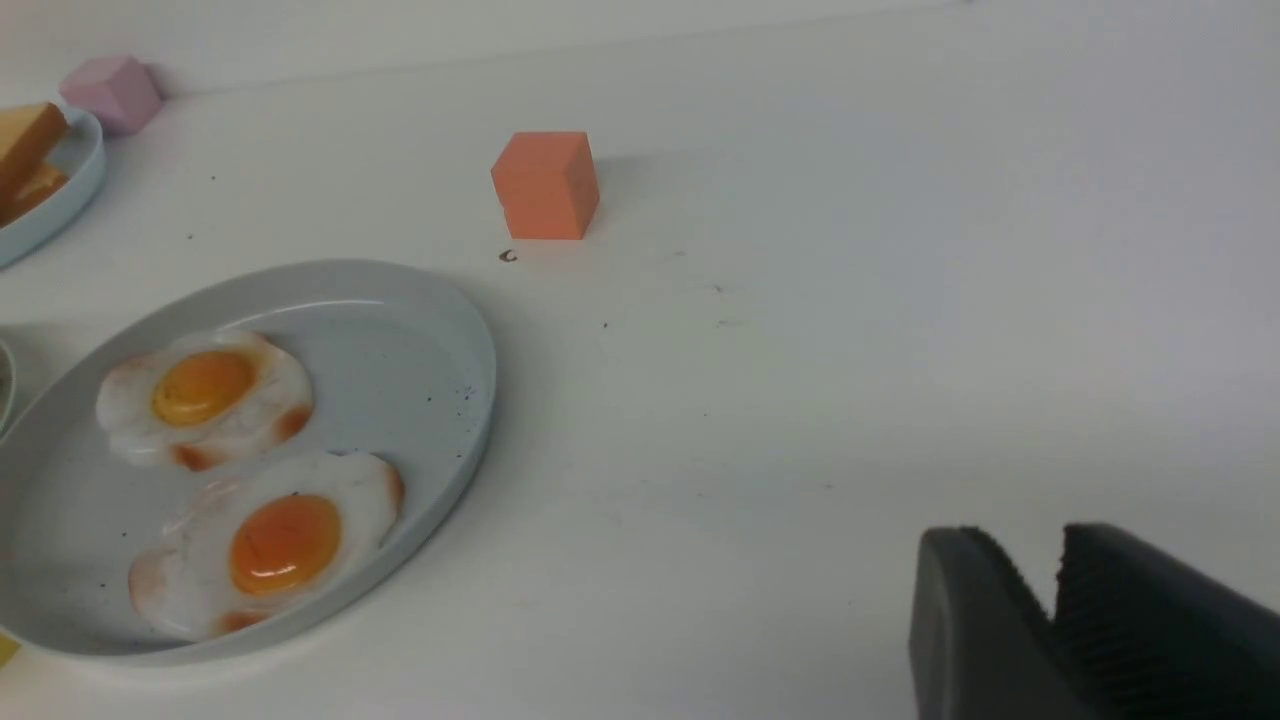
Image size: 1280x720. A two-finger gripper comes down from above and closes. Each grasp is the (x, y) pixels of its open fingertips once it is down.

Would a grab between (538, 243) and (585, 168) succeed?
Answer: Yes

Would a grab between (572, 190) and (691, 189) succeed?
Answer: No

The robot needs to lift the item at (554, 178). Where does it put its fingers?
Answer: [[495, 203], [611, 203]]

